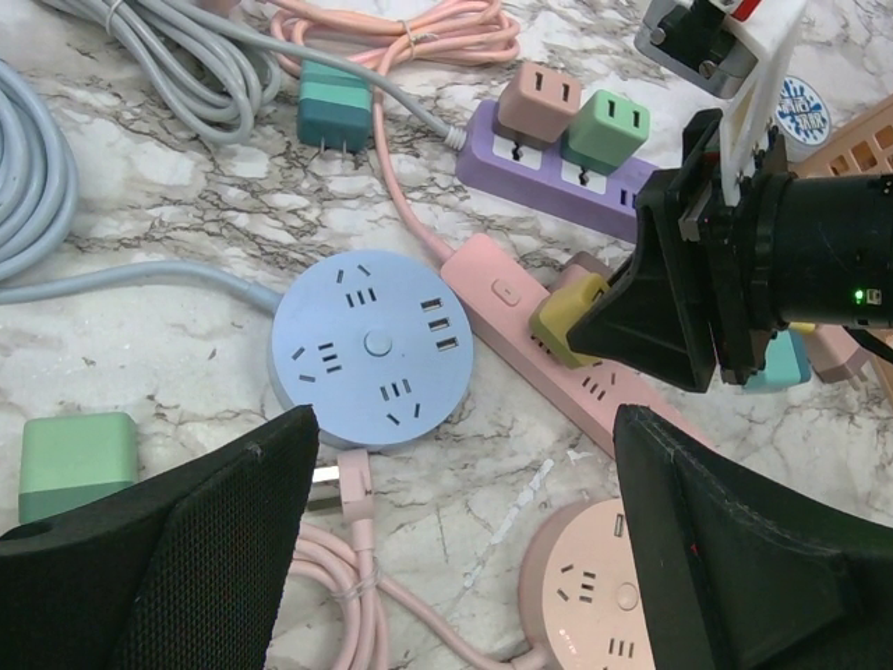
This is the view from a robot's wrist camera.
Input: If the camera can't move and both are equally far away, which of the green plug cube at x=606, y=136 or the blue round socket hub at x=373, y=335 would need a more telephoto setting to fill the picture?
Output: the green plug cube
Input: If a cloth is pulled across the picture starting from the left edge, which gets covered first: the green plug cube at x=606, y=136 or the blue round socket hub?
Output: the blue round socket hub
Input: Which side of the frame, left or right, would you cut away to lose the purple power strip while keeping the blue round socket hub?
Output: right
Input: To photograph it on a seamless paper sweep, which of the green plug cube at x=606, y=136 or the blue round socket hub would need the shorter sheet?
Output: the green plug cube
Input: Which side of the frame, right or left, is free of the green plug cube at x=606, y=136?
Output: left
